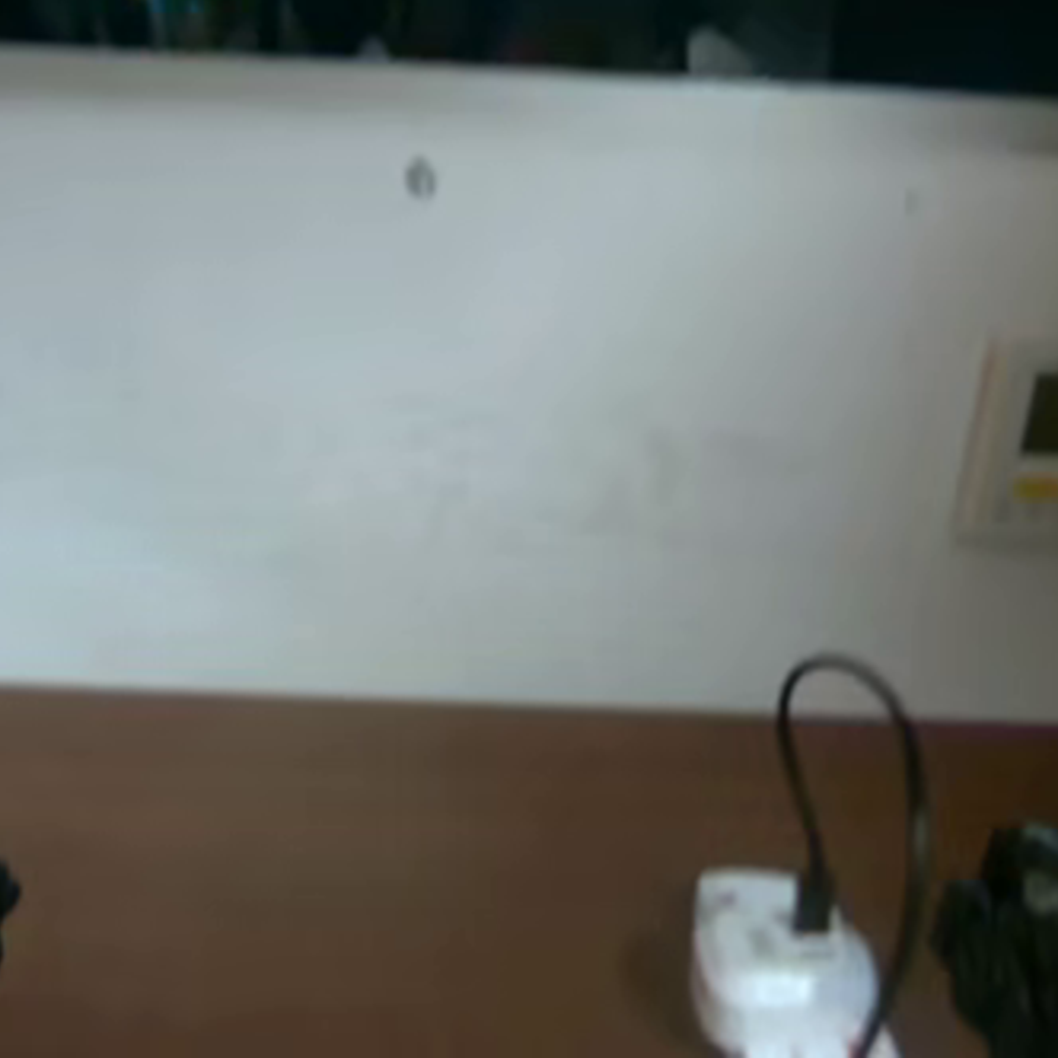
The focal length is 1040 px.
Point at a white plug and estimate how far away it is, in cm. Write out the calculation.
Position in the image: (785, 983)
Opposite edges: (693, 963), (871, 963)
Size in the image = 871 - 693 = 178 px
Real size: about 7.0 cm
Depth = focal length * real size / size in the image = 1040 * 7.0 / 178 = 40.9 cm
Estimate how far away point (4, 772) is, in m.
0.592
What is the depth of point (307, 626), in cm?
67.0
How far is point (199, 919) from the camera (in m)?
0.493
